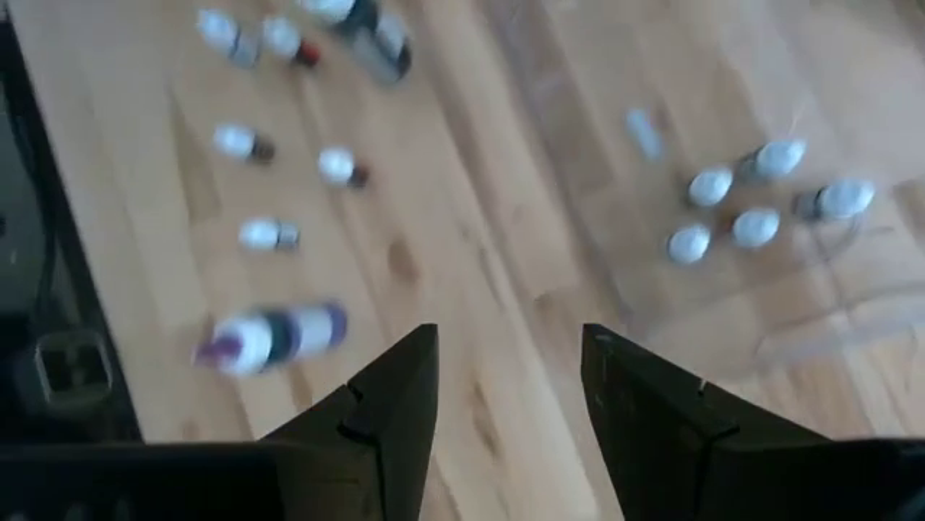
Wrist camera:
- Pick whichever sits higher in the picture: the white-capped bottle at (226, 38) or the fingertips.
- The white-capped bottle at (226, 38) is higher in the picture.
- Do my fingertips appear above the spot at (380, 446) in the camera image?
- Yes.
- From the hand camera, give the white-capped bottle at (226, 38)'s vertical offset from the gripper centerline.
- Roughly 86 millimeters up.
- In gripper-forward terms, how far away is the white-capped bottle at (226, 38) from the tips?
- Roughly 253 millimeters.
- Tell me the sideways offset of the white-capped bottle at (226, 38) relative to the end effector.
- Best guess: 177 millimeters left.
